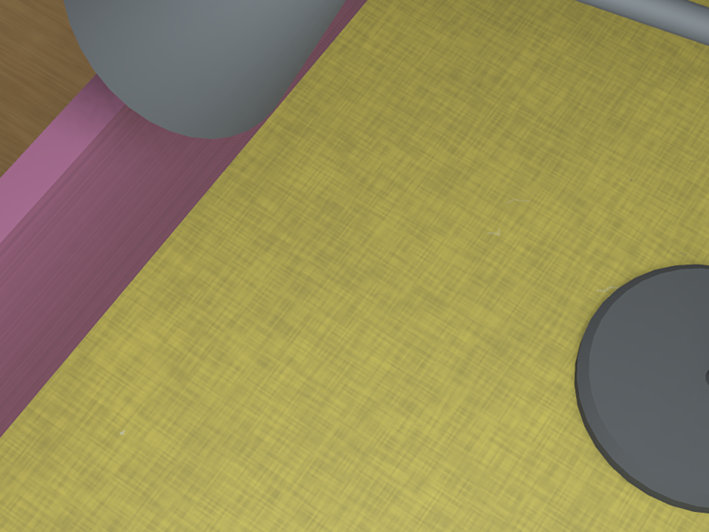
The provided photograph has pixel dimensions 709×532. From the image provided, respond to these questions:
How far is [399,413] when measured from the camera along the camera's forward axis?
0.728m

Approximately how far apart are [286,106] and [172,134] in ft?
0.383

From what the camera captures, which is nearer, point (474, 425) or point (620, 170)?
point (474, 425)

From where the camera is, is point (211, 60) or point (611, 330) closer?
point (211, 60)

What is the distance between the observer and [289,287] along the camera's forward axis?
758mm

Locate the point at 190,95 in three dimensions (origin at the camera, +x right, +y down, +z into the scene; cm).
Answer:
(-5.6, -5.8, 51.0)

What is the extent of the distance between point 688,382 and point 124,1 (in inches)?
13.99

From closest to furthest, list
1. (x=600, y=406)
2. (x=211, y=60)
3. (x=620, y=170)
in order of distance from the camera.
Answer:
1. (x=211, y=60)
2. (x=600, y=406)
3. (x=620, y=170)

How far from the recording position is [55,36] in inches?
68.47

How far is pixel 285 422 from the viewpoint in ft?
2.376

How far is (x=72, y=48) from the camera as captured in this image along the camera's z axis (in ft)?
5.683

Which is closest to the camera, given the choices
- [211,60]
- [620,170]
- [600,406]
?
[211,60]

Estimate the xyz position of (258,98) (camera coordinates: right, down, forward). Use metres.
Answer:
(-0.034, -0.058, 0.523)

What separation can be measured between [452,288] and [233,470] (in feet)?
0.476

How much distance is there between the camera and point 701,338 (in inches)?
28.74

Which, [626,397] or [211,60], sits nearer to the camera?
[211,60]

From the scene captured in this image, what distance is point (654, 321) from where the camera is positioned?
734 millimetres

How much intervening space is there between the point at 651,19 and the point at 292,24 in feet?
0.382

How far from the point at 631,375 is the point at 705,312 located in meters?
0.052

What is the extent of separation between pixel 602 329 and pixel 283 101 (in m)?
0.214

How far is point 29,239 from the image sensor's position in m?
0.634

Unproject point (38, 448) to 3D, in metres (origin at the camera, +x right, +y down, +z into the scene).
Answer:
(-0.151, 0.087, 0.715)

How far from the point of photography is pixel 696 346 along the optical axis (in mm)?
728
